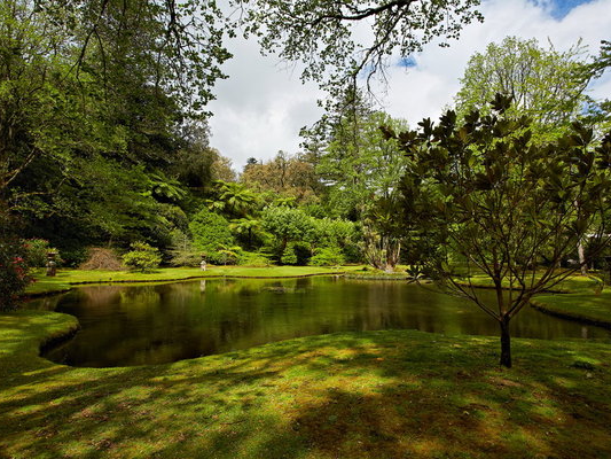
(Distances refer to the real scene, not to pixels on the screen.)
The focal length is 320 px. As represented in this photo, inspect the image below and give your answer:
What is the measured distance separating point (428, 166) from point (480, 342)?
13.9ft

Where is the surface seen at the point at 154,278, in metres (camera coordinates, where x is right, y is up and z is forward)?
(-10.22, -3.30, 21.96)

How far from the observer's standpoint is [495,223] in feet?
12.5

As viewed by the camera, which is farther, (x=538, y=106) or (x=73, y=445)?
(x=538, y=106)

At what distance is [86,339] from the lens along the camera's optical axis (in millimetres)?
9056

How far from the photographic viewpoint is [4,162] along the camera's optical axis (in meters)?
15.3

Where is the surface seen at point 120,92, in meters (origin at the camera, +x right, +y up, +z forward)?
(-3.54, 2.63, 6.25)

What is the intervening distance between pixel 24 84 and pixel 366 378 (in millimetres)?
17726

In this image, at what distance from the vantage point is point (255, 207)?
40.9 metres

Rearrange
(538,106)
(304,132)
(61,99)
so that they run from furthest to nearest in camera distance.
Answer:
(538,106), (61,99), (304,132)

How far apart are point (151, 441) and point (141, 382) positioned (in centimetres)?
222

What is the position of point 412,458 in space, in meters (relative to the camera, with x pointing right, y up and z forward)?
(0.82, -1.76, 2.43)

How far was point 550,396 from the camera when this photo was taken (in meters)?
3.35

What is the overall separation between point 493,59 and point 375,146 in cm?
1385

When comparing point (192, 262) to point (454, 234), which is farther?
point (192, 262)

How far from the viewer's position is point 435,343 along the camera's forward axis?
6.10 metres

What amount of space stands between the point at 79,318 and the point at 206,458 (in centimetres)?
1118

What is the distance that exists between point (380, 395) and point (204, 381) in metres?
2.63

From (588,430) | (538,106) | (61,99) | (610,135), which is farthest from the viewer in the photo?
(538,106)

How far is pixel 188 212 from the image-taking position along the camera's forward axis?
1442 inches

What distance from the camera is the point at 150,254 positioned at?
24093 millimetres

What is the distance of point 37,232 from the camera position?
2243 centimetres
